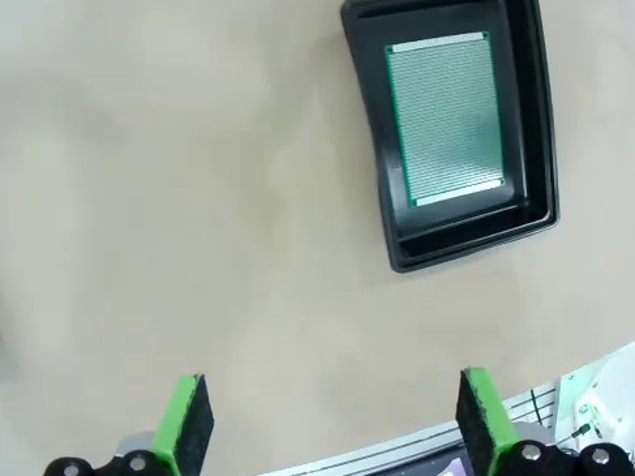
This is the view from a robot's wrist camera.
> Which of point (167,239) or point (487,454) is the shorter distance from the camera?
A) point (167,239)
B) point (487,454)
B)
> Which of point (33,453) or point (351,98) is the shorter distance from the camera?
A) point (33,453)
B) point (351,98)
B)
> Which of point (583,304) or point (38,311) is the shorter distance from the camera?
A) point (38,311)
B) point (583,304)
A)
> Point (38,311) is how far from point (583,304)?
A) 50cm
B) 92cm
A)
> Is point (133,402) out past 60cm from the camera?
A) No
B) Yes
A)
